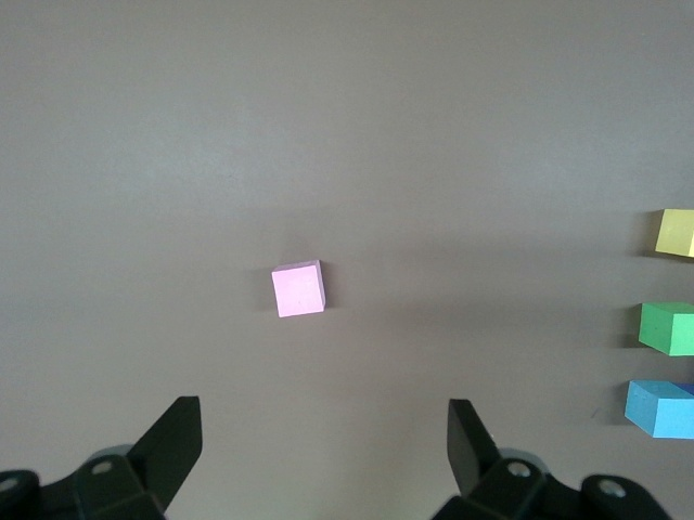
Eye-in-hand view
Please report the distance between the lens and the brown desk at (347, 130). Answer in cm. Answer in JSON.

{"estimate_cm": 57.9}

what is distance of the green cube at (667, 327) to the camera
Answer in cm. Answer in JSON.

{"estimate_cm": 56.6}

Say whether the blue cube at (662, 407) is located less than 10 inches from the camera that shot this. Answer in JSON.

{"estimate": false}

